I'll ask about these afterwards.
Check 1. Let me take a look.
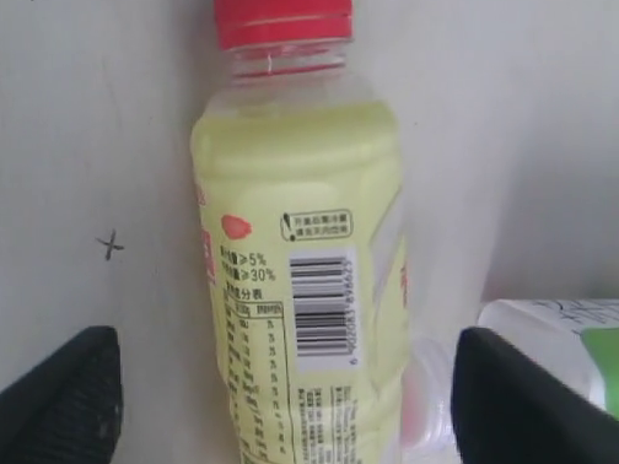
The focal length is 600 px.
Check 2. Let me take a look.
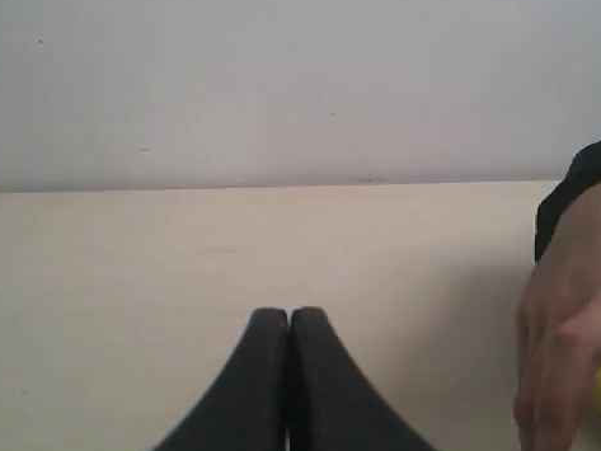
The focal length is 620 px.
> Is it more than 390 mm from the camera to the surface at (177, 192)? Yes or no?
Yes.
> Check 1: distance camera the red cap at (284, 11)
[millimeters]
158
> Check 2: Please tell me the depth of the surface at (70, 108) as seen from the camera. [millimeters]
657
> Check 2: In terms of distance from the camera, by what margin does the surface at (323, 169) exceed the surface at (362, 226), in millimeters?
99
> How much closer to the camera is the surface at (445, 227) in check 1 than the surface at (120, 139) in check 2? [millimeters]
423
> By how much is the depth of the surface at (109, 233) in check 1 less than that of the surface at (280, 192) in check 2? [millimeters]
489
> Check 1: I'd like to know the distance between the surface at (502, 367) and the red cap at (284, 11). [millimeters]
106
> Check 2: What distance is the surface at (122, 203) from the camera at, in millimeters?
661
